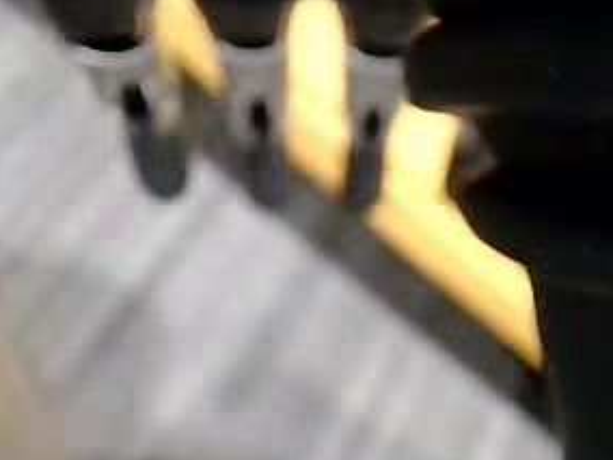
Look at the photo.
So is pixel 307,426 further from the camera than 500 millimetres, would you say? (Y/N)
Y
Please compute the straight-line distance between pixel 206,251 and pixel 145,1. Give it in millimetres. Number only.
527
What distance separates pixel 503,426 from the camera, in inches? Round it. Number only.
29
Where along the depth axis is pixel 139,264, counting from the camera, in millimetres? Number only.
598
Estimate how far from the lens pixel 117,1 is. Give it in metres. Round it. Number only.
0.11
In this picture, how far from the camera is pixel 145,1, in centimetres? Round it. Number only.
11
